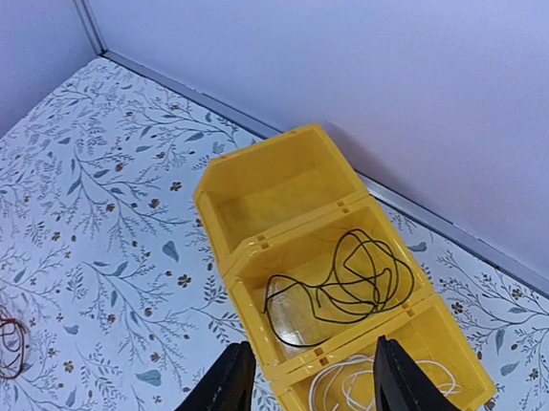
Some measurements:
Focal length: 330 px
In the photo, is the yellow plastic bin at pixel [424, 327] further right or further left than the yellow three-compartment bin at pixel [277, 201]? right
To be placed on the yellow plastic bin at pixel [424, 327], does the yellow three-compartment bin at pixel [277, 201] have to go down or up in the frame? down
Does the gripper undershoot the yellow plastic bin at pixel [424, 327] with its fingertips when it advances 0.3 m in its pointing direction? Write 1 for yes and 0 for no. 0
